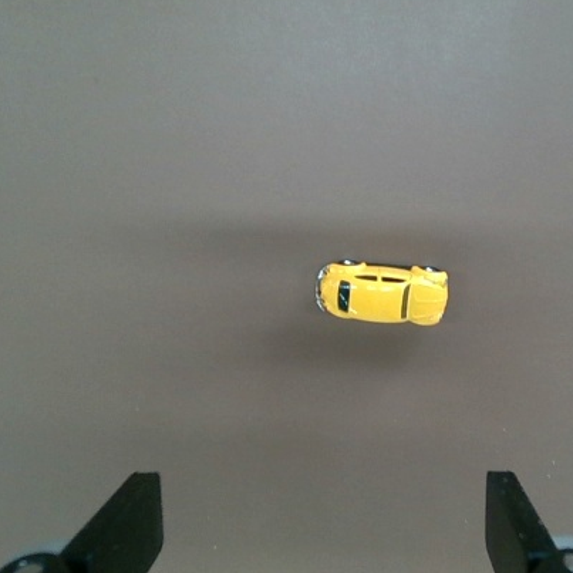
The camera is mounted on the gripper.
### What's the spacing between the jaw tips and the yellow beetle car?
Something like 28.0 cm.

